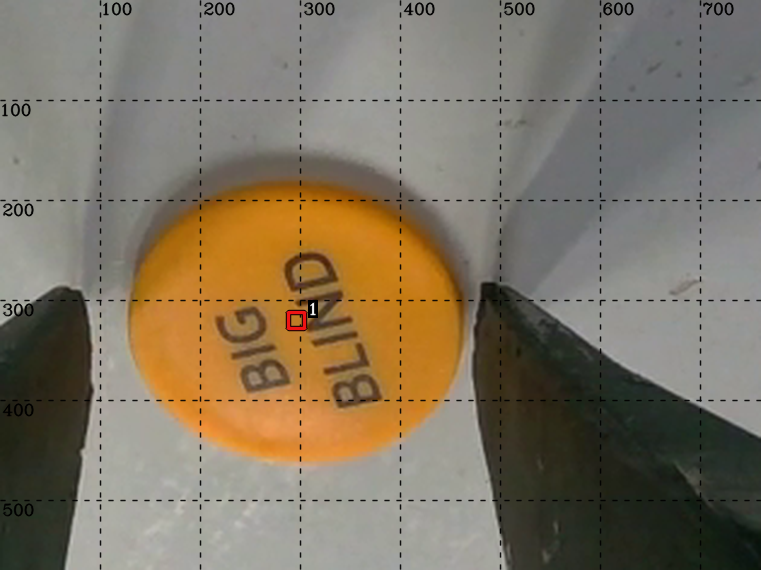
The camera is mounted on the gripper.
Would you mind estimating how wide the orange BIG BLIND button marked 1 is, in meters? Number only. 0.047
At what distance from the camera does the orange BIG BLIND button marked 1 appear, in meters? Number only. 0.146
